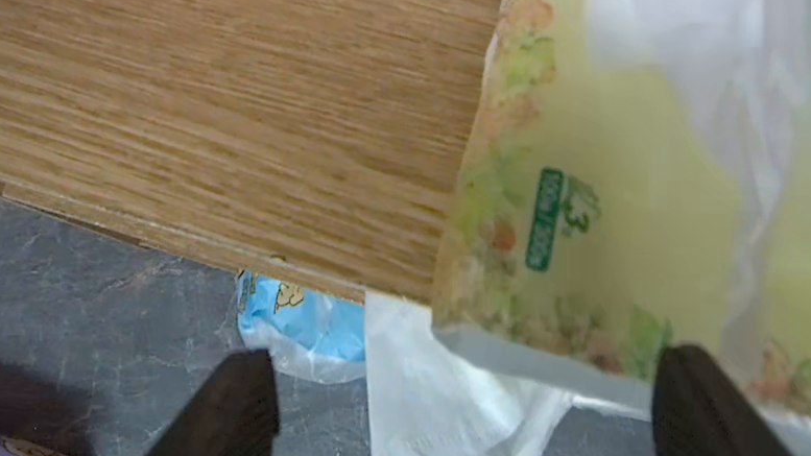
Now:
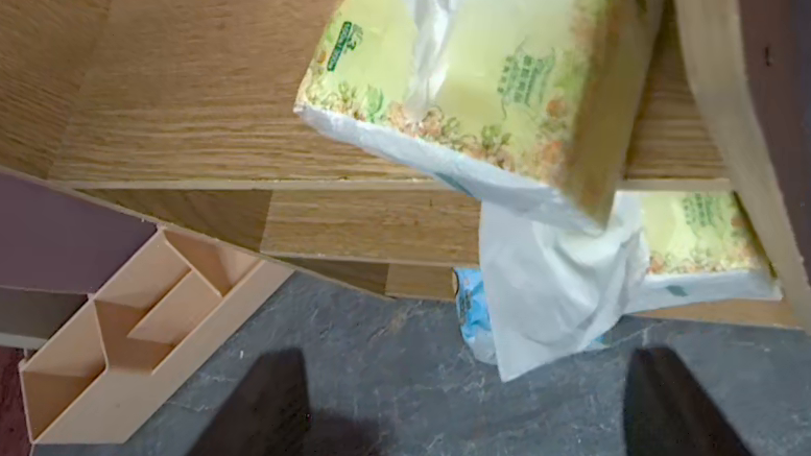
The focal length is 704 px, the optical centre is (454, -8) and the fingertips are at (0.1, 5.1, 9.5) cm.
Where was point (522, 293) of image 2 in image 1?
[416, 386]
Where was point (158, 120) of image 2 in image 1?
out of view
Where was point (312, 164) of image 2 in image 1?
[224, 215]
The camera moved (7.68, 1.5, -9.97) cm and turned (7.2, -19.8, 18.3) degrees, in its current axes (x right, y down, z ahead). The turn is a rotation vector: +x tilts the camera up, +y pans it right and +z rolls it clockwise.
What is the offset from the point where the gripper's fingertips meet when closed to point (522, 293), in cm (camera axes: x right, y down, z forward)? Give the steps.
In image 1: (416, 386)
Lens distortion: small
Without the rotation = (416, 386) rotated by (-7.2, 19.8, -18.3) degrees = (837, 497)
Disparity in x = 837 - 522 = 315 px
Pixels from centre = 837 - 454 = 383 px
Depth = (focal length * move right - pixels from centre * move ahead) / disparity = (704 * 7.68 - 383 * (-9.97)) / 315 = (5406.72 - (-3818.51)) / 315 = 9225.23 / 315 = 29.3 cm
Right of the camera ~ 2.8 cm
Down from the camera ~ 11.7 cm
Offset = (right, down, depth) - fingertips = (2.8, 11.7, 29.3) - (0.1, 5.1, 9.5) = (2.7, 6.6, 19.8) cm
Would the fingertips close on that exact spot? no
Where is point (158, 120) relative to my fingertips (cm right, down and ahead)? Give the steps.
In image 1: out of view, so can't triangulate
Estimated depth ~ 31.0 cm
Right of the camera ~ -13.1 cm
Down from the camera ~ 5.3 cm
Offset = (right, down, depth) - fingertips = (-13.1, 5.3, 31.0) - (0.1, 5.1, 9.5) = (-13.2, 0.2, 21.5) cm
Would the fingertips close on that exact spot? no
